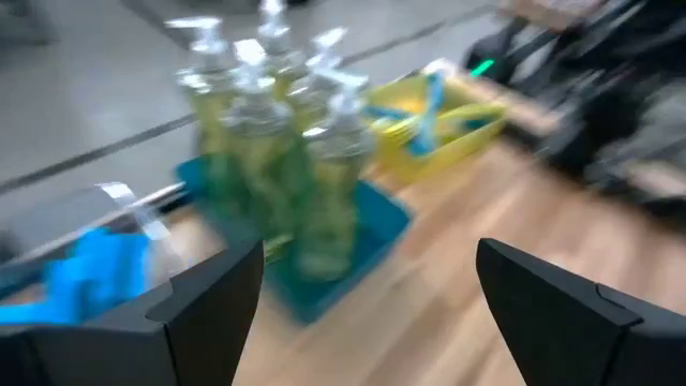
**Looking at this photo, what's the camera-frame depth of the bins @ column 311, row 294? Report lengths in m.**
0.413

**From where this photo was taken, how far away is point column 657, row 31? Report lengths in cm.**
38.5

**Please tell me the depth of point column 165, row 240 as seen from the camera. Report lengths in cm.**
43.6

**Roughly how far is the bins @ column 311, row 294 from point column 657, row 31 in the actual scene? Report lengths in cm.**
49.3

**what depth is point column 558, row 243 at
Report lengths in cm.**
51.8

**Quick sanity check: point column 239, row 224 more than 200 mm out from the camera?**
yes

